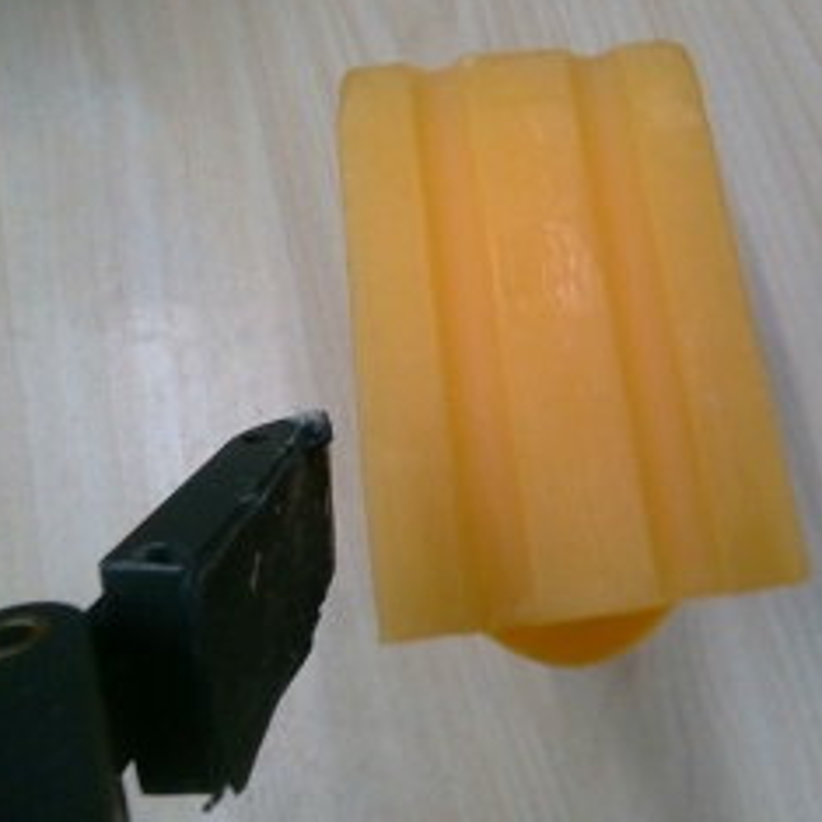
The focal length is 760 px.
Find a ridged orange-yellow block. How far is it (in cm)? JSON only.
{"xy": [575, 487], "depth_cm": 12.8}
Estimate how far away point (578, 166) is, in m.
0.14
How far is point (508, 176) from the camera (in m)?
0.14
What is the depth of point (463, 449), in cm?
13.0
